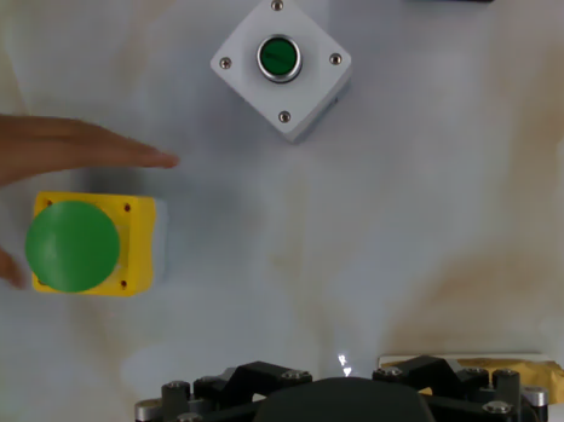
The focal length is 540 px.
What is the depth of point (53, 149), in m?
0.337
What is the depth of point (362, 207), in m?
0.446
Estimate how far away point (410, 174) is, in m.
0.446
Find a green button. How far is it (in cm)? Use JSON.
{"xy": [73, 243], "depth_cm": 33.4}
